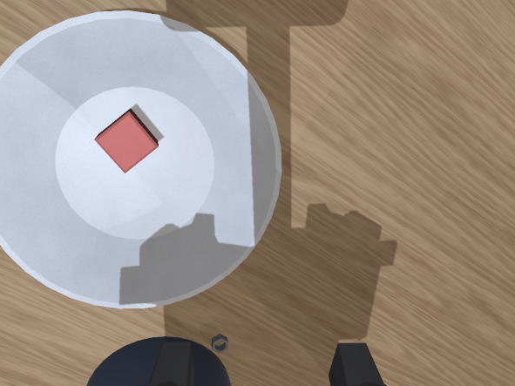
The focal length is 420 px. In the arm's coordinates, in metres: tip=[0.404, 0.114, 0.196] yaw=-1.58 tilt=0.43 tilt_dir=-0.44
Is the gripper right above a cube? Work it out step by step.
Cube: pixel (127, 140)
Going straight down, the gripper lands at: (213, 235)
Offset right in the image ≈ -0.042 m
Offset up in the image ≈ 0.055 m
Image right, in the arm's axes = (cos(yaw), sin(yaw)) = (cos(-1.58), sin(-1.58)) = (-0.009, -1.000)
Image up, in the arm's axes = (-sin(yaw), cos(yaw)) = (1.000, -0.009)
Move = offset right × image right + offset up × image up = -0.042 × (-0.009, -1.000) + 0.055 × (1.000, -0.009) = (0.055, 0.042) m
Goal = tip + move = (0.404, 0.114) + (0.055, 0.042) = (0.459, 0.156) m
Length of the move = √(0.055² + 0.042²) = 0.069 m
Lined up (within 0.02 m)? 0.069 ≥ 0.02, so no
